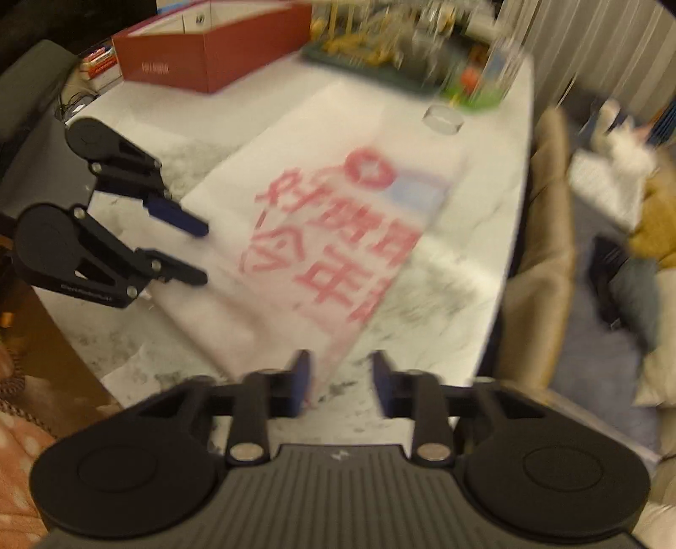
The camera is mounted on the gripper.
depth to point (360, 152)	34 centimeters
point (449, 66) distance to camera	36 centimeters
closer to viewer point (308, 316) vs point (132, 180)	point (132, 180)
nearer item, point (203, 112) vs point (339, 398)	point (339, 398)
